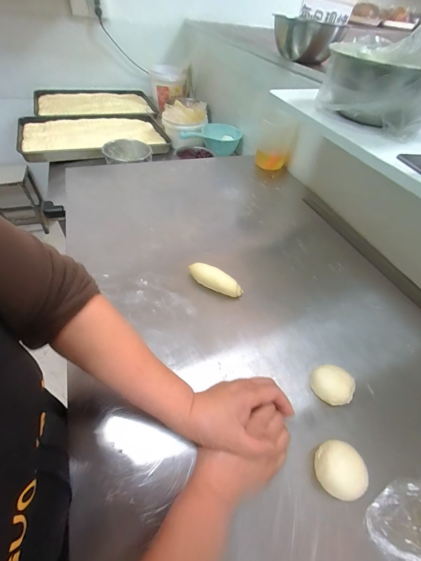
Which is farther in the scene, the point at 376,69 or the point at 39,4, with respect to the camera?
the point at 39,4

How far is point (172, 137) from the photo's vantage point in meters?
1.100

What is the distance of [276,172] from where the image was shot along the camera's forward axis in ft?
2.766

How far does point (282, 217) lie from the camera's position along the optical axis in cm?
68.2

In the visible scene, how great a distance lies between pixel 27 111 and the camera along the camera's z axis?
4.495 feet

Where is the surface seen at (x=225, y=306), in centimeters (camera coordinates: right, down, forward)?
(2.9, 5.1, 48.8)

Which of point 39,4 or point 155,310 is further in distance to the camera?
point 39,4

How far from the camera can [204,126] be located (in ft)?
3.447

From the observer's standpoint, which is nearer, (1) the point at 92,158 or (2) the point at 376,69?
(2) the point at 376,69

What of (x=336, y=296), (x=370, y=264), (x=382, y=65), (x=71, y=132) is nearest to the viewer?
(x=382, y=65)

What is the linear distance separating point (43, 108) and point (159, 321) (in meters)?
1.485

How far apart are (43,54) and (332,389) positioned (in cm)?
201.2

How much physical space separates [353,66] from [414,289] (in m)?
0.440

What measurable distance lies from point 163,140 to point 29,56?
968 mm

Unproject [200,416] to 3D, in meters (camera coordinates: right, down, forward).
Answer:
(-0.011, 0.151, 0.280)

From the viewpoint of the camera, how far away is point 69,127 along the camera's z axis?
109.0 cm

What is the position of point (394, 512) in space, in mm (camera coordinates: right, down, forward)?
(212, 268, 291)

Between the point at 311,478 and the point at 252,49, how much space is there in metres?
1.264

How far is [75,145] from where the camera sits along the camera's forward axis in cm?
100.4

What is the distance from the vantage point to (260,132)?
0.854 m

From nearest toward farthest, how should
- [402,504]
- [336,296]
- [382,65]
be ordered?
[402,504]
[382,65]
[336,296]

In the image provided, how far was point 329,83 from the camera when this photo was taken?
46.0 centimetres

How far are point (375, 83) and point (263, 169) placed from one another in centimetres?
46.0
